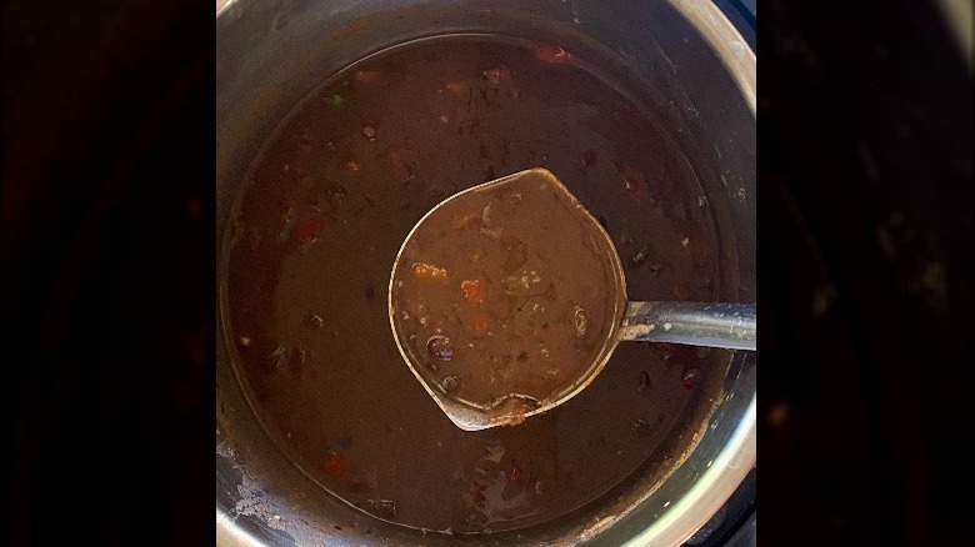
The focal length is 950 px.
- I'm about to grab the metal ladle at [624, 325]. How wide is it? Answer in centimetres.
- 8.4 centimetres
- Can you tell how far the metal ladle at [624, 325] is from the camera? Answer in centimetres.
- 39.9 centimetres
